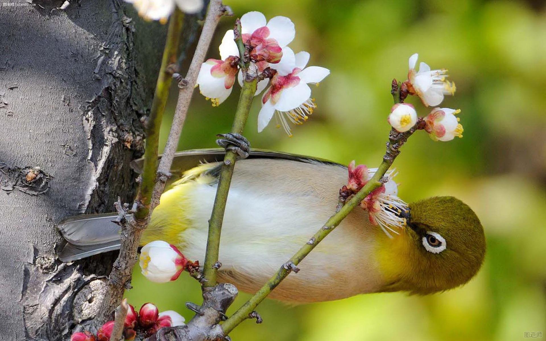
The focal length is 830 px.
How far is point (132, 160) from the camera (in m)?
0.203
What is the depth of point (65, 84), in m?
0.185
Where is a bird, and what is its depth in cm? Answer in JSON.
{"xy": [290, 224], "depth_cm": 19.7}
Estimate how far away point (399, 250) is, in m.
0.212
